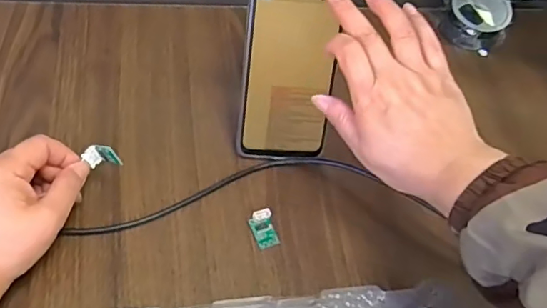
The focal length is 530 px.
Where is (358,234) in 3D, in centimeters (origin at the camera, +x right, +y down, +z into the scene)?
(6.8, 6.4, 43.2)

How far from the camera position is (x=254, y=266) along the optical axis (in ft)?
1.30

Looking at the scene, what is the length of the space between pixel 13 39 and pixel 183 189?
0.760 feet

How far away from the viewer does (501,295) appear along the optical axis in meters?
0.32

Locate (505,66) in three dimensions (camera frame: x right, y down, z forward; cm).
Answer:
(24.6, -9.4, 57.8)

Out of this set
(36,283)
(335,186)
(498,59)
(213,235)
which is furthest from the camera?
(498,59)

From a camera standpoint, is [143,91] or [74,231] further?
[143,91]

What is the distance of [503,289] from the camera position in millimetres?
318

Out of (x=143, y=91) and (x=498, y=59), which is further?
(x=498, y=59)

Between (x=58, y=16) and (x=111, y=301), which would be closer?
(x=111, y=301)

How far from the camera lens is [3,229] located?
315 mm

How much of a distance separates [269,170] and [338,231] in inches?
3.00

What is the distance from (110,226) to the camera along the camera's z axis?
0.39 metres

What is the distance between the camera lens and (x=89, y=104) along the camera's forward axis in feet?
1.50

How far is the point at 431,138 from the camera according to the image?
0.34 meters

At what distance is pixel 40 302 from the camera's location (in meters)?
0.35

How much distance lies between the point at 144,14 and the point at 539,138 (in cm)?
41.2

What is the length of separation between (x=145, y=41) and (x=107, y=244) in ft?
0.73

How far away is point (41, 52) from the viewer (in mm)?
484

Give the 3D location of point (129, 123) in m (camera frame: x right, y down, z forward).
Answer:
(-0.127, -0.026, 0.454)

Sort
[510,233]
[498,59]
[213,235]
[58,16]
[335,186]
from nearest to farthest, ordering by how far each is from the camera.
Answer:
[510,233], [213,235], [335,186], [58,16], [498,59]

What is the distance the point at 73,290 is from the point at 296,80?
0.23 m

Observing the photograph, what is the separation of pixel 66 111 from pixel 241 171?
0.16 meters
